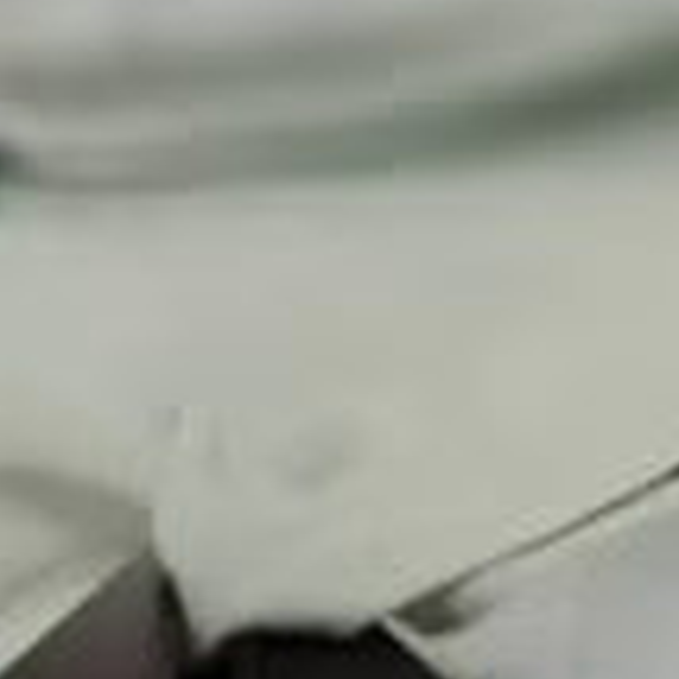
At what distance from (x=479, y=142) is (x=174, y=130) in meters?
0.112

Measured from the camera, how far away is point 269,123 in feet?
1.663

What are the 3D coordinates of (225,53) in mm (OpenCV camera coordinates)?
(-41, -103, 519)

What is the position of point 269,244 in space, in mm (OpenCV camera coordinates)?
(-24, -33, 497)

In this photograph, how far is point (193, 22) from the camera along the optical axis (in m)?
0.528

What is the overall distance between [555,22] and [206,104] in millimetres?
125

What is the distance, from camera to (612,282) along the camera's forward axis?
18.19 inches

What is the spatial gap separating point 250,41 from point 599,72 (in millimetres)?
126

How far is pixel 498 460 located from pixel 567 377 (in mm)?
33

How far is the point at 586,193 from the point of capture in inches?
18.52

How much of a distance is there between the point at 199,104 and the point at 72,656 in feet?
1.276

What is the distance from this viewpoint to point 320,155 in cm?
50.1

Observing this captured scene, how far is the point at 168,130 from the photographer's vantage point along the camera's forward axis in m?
0.520

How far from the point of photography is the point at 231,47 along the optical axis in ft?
1.703

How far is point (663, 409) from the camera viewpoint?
0.451 m

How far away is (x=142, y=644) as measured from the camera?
0.497ft

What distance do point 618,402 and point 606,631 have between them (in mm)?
69

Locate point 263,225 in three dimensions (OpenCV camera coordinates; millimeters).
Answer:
(-26, -39, 500)
